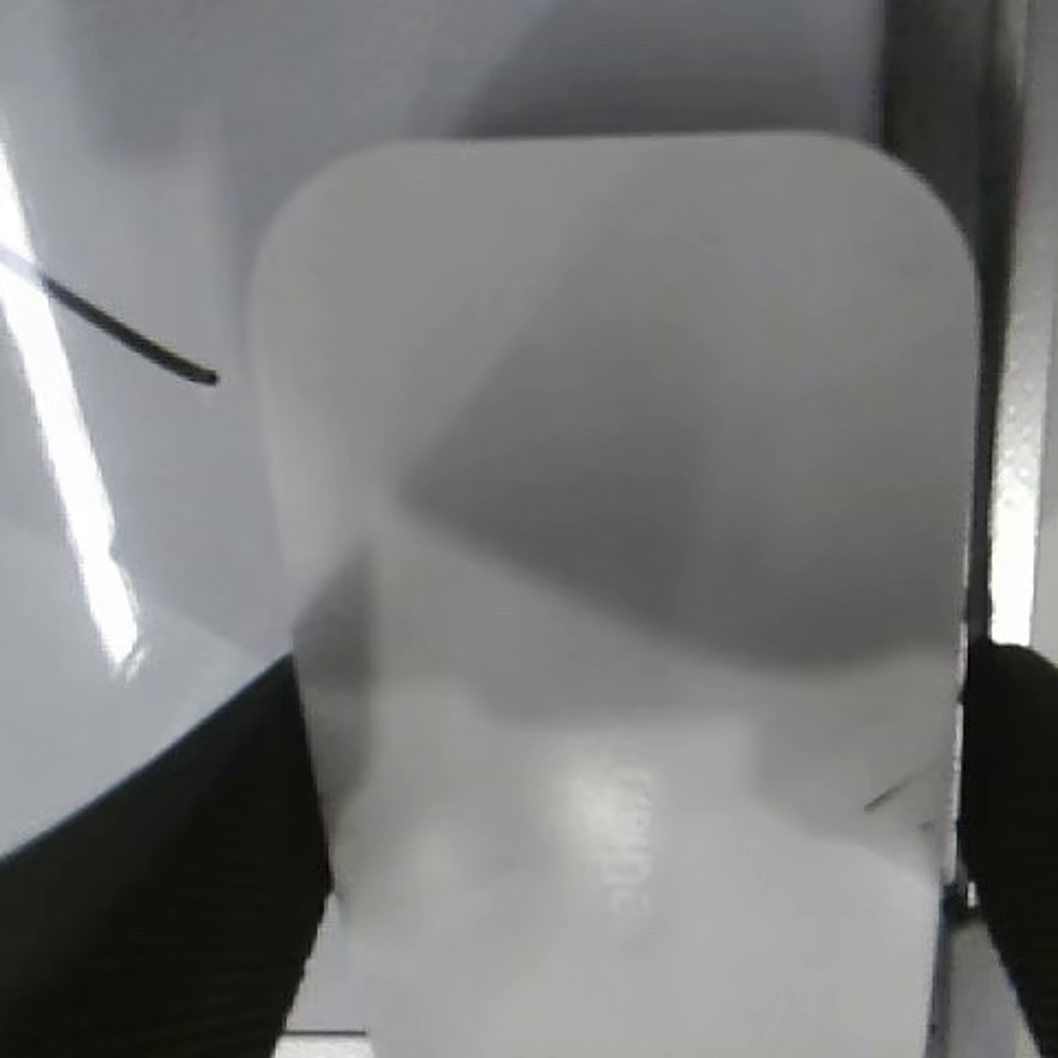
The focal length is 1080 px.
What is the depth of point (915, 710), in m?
0.100
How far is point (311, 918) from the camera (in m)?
0.106
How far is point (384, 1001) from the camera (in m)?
0.116
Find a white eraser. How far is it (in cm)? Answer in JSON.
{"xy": [609, 552], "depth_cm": 9.6}
